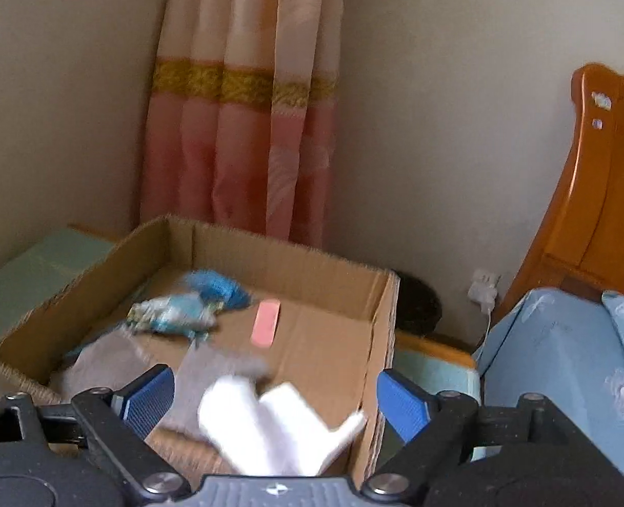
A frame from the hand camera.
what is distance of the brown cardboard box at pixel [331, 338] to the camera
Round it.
36 cm
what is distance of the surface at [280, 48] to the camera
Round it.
57 cm
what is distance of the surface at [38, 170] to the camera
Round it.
41 cm
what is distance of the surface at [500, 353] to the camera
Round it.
89 cm
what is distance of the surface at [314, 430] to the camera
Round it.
24 cm
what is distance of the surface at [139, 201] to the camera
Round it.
71 cm
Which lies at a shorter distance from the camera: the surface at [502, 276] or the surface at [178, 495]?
The surface at [178, 495]
